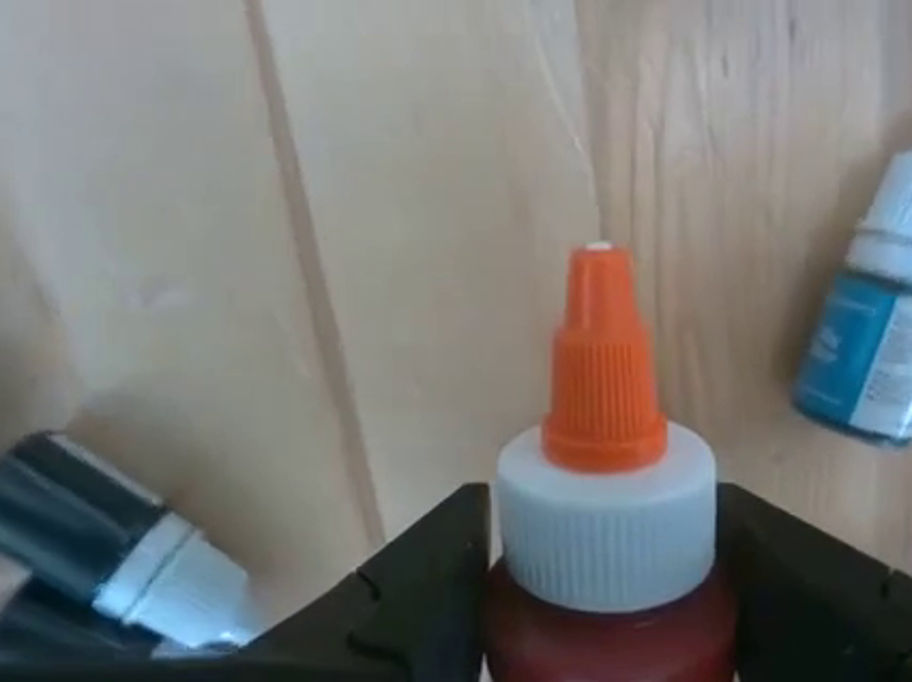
The displacement from the fingertips to the blue dropper near <900, 322> in the end-effector frame is 1.6 inches to the right, 1.2 inches up and 0.1 inches back.
The orange-tipped bottle near <608, 580> sits 1.2 inches from the gripper's fingertips.
